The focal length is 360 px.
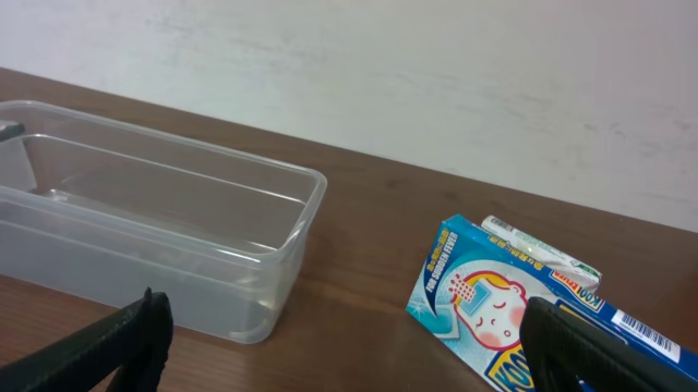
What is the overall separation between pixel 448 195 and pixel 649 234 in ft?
1.053

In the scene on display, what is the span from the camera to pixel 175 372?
0.241 m

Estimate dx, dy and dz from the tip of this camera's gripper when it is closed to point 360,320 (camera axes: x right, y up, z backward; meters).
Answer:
(0.013, -0.075, -0.213)

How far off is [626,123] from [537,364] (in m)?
0.588

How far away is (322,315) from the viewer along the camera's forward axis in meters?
0.306

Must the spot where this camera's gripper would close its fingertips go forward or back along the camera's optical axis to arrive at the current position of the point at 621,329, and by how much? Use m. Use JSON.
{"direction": "forward", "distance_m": 0.110}

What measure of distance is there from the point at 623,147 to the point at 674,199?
0.131 meters

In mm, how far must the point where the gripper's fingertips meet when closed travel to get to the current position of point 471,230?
199

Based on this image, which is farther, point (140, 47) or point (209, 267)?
point (140, 47)

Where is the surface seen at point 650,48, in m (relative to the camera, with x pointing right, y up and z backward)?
(0.411, 0.197, -0.473)

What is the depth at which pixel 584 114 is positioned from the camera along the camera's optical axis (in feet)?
1.726

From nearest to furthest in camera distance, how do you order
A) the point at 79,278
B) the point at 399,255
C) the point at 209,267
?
the point at 209,267, the point at 79,278, the point at 399,255

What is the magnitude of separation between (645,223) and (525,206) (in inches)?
8.41

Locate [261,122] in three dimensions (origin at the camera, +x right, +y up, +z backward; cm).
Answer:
(-15.0, 12.8, -62.9)

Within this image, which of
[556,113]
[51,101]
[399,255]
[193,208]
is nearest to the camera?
[193,208]

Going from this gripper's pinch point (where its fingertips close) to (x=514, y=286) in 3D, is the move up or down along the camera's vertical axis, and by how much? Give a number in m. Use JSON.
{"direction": "down", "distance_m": 0.030}

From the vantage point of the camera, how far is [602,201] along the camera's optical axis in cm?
58.3

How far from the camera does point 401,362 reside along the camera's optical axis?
27.9 cm

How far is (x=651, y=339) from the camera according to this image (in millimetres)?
202

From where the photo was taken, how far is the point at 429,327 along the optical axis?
307mm

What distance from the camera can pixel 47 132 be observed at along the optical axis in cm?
33.7

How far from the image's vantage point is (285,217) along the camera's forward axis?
0.341 metres

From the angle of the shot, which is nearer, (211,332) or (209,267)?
(209,267)

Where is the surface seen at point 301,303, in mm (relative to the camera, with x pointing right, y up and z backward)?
(-39, -96, -314)

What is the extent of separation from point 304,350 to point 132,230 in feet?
0.497

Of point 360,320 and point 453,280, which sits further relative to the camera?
point 360,320

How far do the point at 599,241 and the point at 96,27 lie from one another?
2.863ft
